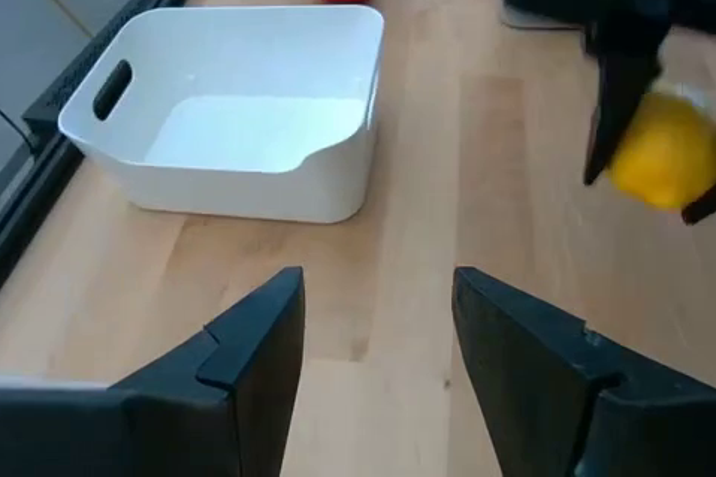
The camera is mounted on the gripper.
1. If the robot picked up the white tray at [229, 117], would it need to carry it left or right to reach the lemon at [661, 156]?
right
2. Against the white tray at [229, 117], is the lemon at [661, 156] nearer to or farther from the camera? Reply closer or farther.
closer
